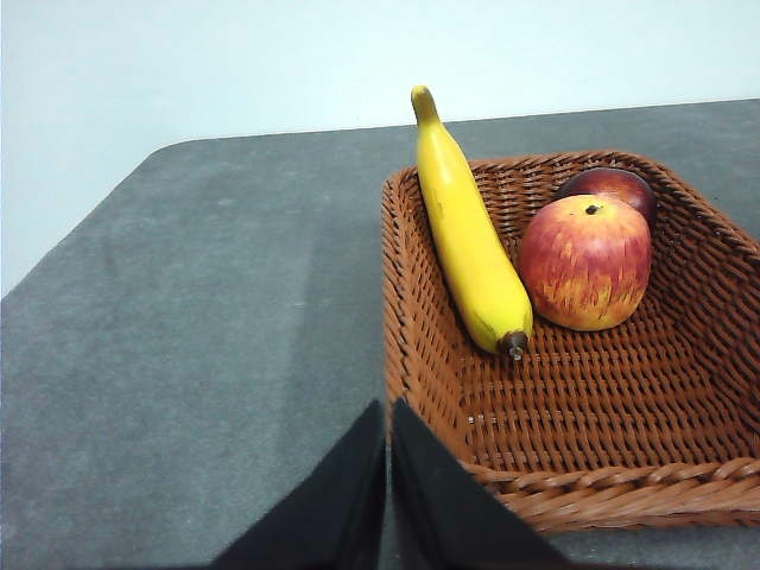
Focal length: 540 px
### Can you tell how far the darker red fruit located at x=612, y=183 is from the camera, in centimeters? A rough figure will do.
In this image, the depth of the darker red fruit located at x=612, y=183 is roughly 33 cm.

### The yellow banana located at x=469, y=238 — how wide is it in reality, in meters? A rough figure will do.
The true width of the yellow banana located at x=469, y=238 is 0.04 m.

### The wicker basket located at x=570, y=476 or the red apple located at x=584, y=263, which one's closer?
Between the red apple located at x=584, y=263 and the wicker basket located at x=570, y=476, the one closer to the camera is the wicker basket.

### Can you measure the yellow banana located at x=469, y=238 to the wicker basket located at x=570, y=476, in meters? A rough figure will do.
Measured point to point, the yellow banana located at x=469, y=238 and the wicker basket located at x=570, y=476 are 0.17 m apart.

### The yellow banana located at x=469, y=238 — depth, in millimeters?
The z-distance from the camera to the yellow banana located at x=469, y=238 is 316 mm.

